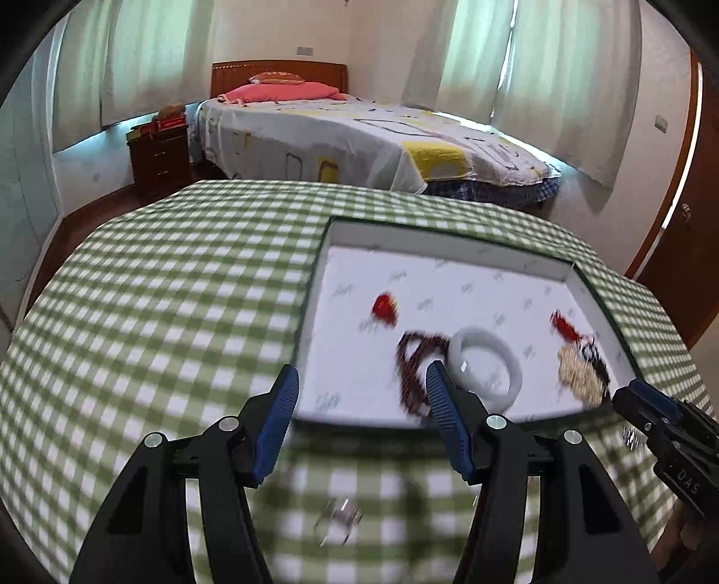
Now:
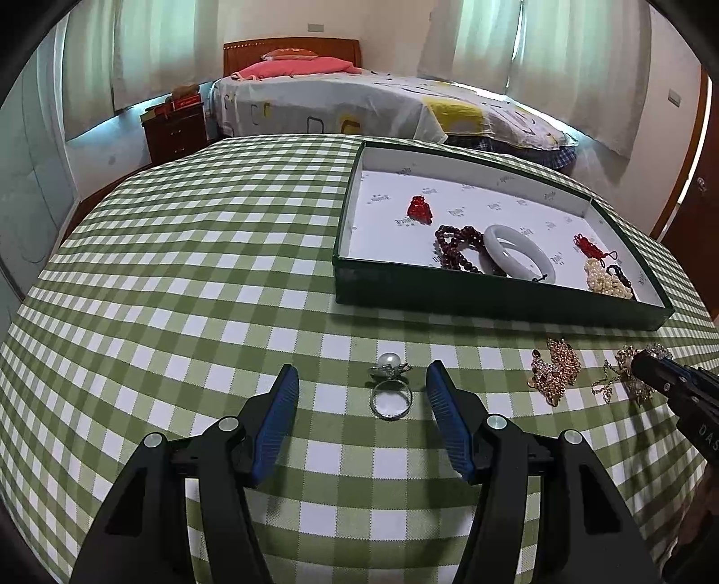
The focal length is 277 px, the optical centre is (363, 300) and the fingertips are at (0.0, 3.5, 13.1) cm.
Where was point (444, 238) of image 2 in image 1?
[406, 352]
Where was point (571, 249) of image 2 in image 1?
[546, 333]
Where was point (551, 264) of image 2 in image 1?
[519, 366]
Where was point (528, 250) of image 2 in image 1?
[496, 350]
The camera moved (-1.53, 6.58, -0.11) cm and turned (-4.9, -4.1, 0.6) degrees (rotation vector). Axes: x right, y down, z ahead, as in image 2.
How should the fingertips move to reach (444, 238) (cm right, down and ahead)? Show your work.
In image 1: (406, 352)
Lens distortion: small
Without the rotation = (406, 352) rotated by (4.9, 4.1, -0.6) degrees = (426, 328)
Shift in y = 328 - 238 = 90 px
Pixels from centre = 328 - 300 = 28 px
Depth = (focal length * move down - pixels from centre * move ahead) / shift = (277 * 6.58 - 28 * (-0.11)) / 90 = (1822.66 - (-3.08)) / 90 = 1825.74 / 90 = 20.3 cm
Right of the camera: about 6.2 cm
Down from the camera: about -4.8 cm
Offset = (right, down, depth) - fingertips = (6.2, -4.8, 20.3) - (0.0, 3.5, 13.1) = (6.2, -8.3, 7.2) cm
Between the fingers? no
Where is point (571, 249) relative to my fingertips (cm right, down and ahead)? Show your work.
In image 1: (546, 333)
Lens distortion: too large to triangulate
Estimated depth: about 22.8 cm
Right of the camera: about 22.1 cm
Down from the camera: about -5.4 cm
Offset = (right, down, depth) - fingertips = (22.1, -5.4, 22.8) - (0.0, 3.5, 13.1) = (22.1, -8.9, 9.7) cm
Between the fingers? no
